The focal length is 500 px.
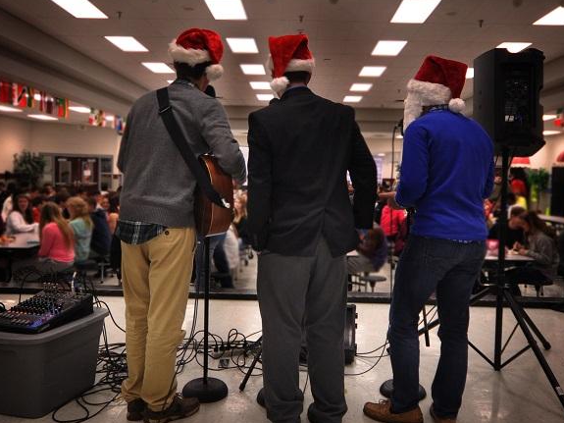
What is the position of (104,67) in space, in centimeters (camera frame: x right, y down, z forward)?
(-373, -303, 1060)

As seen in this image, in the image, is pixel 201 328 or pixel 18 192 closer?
pixel 201 328

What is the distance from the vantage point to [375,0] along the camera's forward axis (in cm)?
641

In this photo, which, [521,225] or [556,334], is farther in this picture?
[521,225]

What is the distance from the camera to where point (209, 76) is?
2.36 m

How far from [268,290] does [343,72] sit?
29.4 feet

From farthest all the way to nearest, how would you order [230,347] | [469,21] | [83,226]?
1. [469,21]
2. [83,226]
3. [230,347]

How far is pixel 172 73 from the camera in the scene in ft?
35.7

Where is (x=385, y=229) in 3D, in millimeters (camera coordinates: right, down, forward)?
(1478, 253, 7046)

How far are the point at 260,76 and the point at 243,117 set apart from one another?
15.6ft

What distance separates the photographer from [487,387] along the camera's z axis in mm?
2775

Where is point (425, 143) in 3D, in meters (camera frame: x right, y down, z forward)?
(0.62, -0.29, 2.15)

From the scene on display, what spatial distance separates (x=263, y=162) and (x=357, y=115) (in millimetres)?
13883

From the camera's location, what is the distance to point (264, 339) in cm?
216

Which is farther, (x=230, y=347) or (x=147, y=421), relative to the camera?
(x=230, y=347)

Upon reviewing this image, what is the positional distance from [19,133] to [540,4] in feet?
52.7

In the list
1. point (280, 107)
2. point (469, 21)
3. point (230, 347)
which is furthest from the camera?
point (469, 21)

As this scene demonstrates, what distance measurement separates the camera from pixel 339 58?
9265 mm

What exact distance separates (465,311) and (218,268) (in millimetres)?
3630

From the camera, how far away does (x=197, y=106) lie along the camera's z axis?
2.25 metres

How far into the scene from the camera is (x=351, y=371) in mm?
2968

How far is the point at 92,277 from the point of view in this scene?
22.3 ft

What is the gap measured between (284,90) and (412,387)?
145cm
